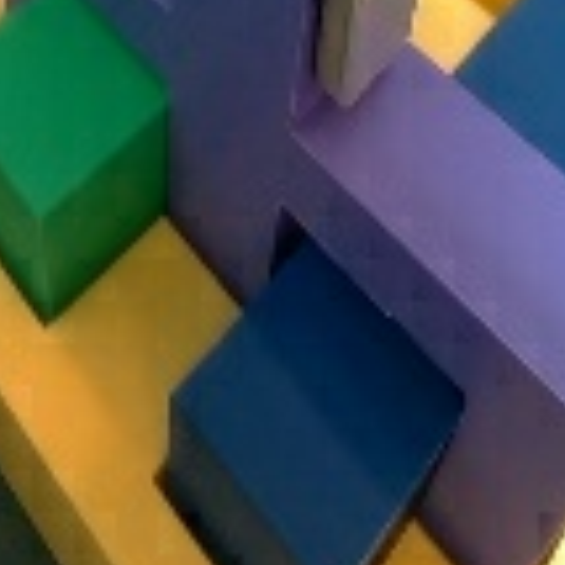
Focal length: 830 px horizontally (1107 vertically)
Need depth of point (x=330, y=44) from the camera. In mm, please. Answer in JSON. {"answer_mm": 129}
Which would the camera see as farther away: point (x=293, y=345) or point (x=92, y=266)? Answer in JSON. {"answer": "point (x=92, y=266)"}
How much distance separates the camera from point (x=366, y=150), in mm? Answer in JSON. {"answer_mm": 146}
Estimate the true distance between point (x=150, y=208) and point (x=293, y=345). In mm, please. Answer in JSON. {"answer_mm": 51}
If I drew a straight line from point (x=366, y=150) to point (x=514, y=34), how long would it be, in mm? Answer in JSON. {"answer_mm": 66}
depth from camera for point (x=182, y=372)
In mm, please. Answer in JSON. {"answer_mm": 176}
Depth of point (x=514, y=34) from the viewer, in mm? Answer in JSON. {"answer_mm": 192}
